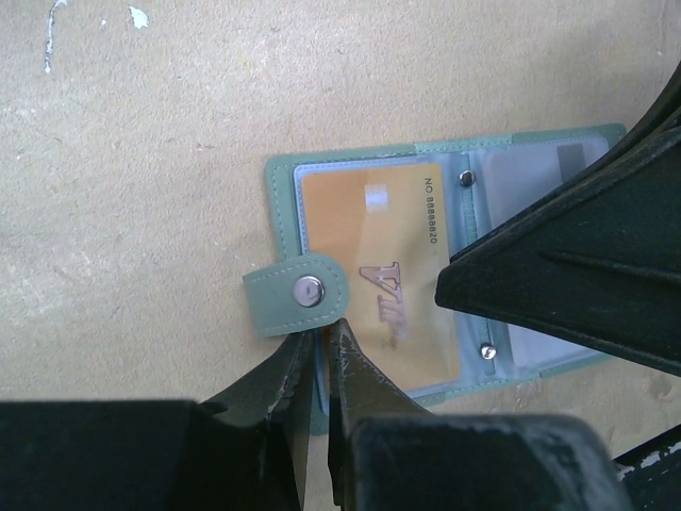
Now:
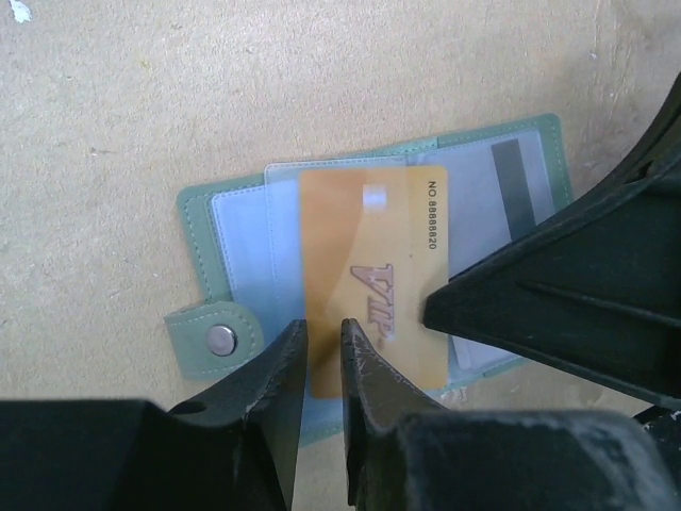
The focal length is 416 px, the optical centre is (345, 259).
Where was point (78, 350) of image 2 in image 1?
[182, 337]
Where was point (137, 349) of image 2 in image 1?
[236, 336]
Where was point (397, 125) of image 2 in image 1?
[475, 121]
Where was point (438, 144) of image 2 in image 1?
[512, 140]
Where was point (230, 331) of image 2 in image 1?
moved
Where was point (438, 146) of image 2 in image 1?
[512, 142]
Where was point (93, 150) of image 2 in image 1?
[199, 145]
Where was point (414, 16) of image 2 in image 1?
[490, 18]
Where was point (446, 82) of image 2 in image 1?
[520, 80]
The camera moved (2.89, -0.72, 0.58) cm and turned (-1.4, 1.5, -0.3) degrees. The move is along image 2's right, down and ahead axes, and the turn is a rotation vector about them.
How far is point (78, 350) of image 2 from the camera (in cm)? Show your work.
In image 1: (182, 337)
Lens distortion: small
With the camera's turn undone = (182, 337) rotated by (1.4, -1.5, 0.3) degrees = (170, 326)
Disparity in x = 170 − 78 = 92 px
Pixels from centre = 170 − 345 = -175 px
Depth = (focal length × move right − pixels from centre × move ahead) ÷ disparity = (416 × 2.89 − (-175) × 0.58) ÷ 92 = (1202.24 − (-101.5)) ÷ 92 = 1303.74 ÷ 92 = 14.2 cm
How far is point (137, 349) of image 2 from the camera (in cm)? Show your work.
In image 1: (236, 336)
Lens distortion: small
With the camera's turn undone = (236, 336) rotated by (1.4, -1.5, 0.3) degrees = (224, 325)
Disparity in x = 224 − 137 = 87 px
Pixels from centre = 224 − 345 = -121 px
Depth = (focal length × move right − pixels from centre × move ahead) ÷ disparity = (416 × 2.89 − (-121) × 0.58) ÷ 87 = (1202.24 − (-70.18)) ÷ 87 = 1272.42 ÷ 87 = 14.6 cm
